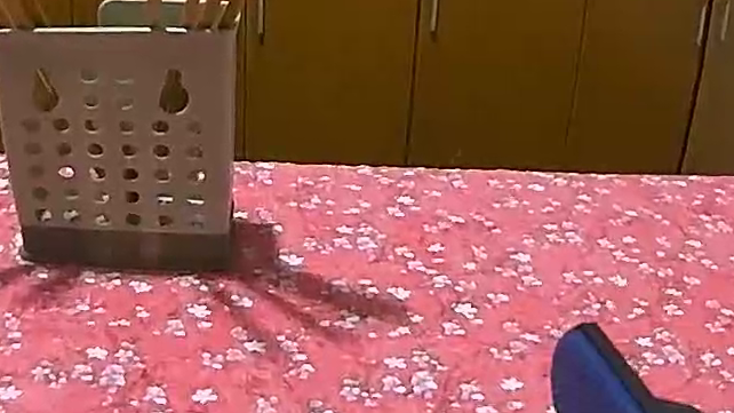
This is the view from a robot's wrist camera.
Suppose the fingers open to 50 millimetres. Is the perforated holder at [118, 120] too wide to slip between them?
Yep
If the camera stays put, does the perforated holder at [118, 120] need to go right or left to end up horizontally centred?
Right
